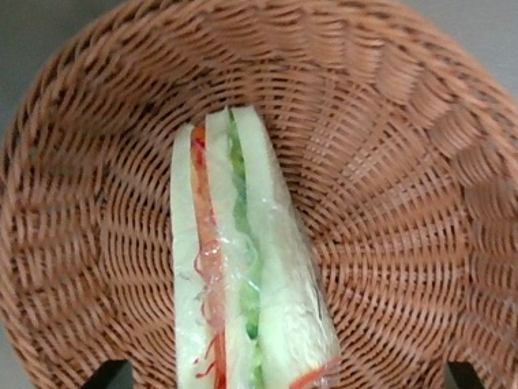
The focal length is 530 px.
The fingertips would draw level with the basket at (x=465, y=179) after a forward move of 5 in.
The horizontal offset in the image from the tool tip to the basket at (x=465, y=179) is 3 in to the right.
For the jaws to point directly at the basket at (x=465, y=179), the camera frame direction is up.
